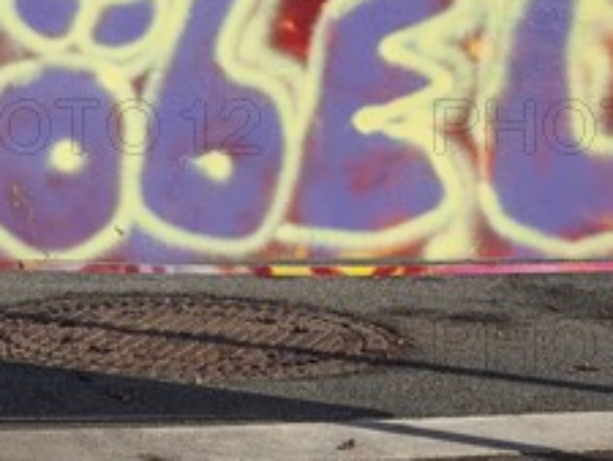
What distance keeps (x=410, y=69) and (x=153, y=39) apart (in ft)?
1.89

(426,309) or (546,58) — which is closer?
(546,58)

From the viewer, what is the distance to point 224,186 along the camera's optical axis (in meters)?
9.62

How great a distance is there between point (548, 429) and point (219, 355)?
1261 mm

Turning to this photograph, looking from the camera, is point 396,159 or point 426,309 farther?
point 426,309

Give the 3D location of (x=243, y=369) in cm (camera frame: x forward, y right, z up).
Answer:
(1106, -16, -36)

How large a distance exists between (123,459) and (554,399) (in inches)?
55.1

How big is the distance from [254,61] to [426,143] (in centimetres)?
43

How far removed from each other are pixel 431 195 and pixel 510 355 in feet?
5.86

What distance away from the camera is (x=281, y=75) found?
31.4 feet

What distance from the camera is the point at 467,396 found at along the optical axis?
10754 millimetres

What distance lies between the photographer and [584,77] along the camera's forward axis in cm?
959

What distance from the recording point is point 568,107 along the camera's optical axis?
9.59 metres

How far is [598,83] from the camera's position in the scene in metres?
9.60

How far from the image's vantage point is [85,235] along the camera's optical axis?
9.59m

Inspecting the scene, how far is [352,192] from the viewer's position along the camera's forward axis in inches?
380

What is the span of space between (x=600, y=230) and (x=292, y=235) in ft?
2.26

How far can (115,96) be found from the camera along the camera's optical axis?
951cm

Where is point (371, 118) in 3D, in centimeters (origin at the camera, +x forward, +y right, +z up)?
(962, 15, 25)

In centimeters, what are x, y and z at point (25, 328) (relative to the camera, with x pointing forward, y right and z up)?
(1162, -75, -26)
